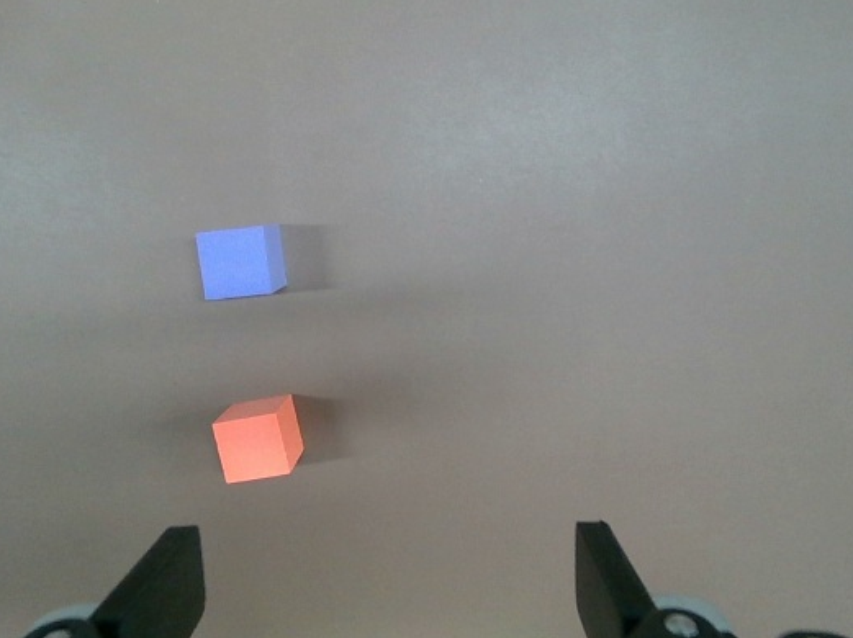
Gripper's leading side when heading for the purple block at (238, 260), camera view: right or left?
left
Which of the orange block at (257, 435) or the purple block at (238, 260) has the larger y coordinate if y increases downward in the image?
the orange block
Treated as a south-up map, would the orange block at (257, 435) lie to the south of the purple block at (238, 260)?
no
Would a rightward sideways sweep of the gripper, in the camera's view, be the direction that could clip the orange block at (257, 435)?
no
